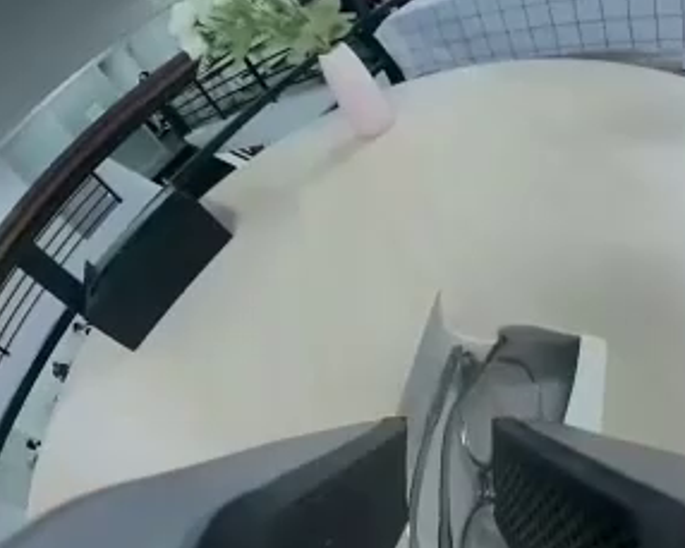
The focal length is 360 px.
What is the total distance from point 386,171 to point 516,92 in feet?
0.606

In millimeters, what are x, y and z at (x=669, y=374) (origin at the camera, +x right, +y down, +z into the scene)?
(158, 56, 130)

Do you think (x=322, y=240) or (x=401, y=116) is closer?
(x=322, y=240)

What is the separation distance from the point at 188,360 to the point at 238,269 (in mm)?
112

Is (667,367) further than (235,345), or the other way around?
(235,345)

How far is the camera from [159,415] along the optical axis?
0.345m

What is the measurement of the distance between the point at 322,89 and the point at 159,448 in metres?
3.430

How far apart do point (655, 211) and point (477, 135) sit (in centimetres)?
20.7

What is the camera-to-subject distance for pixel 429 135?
393 mm

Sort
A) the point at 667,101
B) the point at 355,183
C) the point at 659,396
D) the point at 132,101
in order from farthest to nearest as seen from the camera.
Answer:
the point at 132,101, the point at 355,183, the point at 667,101, the point at 659,396

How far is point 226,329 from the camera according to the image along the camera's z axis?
0.366m

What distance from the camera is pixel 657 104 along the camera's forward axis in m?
0.231

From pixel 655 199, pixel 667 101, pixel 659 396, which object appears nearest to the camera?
pixel 659 396

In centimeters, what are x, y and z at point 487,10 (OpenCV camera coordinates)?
(34.4, -70.3, 76.0)

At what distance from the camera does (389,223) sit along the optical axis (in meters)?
0.327

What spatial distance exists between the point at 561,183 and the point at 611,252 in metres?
0.084

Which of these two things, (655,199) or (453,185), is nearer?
(655,199)

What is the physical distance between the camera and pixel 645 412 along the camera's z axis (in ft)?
0.424

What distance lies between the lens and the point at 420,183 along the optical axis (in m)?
0.342

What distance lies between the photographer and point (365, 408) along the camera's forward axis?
227mm

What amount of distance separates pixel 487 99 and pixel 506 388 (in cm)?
35.6

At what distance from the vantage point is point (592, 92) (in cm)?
29.0

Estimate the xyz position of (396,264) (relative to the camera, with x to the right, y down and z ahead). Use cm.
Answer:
(4.3, -0.8, 29.1)
